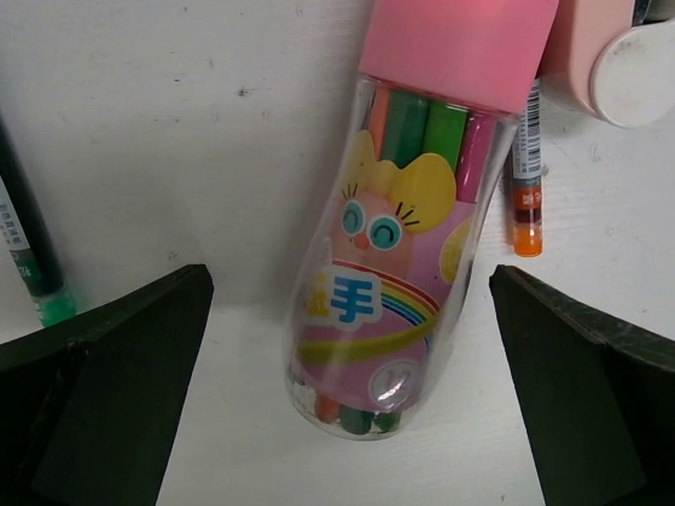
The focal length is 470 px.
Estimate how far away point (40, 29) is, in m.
0.118
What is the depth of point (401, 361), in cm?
11.9
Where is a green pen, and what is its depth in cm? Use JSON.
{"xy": [1, 179], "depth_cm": 12.5}
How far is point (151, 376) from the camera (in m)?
0.111
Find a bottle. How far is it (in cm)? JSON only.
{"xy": [464, 13], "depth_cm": 9.6}
